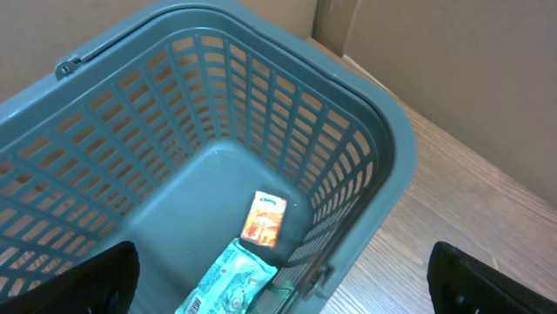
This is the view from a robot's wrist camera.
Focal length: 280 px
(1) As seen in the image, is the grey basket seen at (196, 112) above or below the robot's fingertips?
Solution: The grey basket seen at (196, 112) appears above the robot's fingertips in the image.
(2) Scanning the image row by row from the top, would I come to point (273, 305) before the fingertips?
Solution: No.
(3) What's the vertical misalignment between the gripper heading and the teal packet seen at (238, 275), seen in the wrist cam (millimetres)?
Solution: Estimate: 243 millimeters down.
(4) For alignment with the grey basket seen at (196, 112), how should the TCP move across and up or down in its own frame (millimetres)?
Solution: The in-plane displacement from the gripper axis to the grey basket seen at (196, 112) amounts to 122 millimeters to the left and 50 millimeters down.
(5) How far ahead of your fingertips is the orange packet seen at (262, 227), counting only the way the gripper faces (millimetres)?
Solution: Approx. 258 millimeters.
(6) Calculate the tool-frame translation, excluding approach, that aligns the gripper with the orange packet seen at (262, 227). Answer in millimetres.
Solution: Move the gripper 25 millimeters to the left and 202 millimeters down.
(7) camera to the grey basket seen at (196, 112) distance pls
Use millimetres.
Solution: Close to 413 millimeters.
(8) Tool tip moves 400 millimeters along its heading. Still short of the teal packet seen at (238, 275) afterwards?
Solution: no
